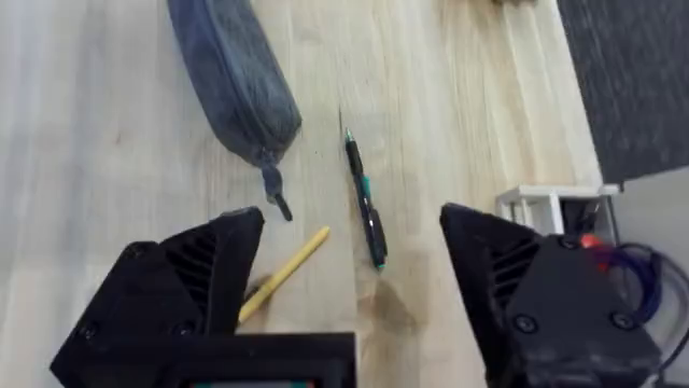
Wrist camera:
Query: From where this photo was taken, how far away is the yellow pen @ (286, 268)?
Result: around 357 mm
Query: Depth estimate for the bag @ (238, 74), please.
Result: around 313 mm
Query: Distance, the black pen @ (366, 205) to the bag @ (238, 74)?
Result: around 168 mm
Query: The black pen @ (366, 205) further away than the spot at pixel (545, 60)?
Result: no
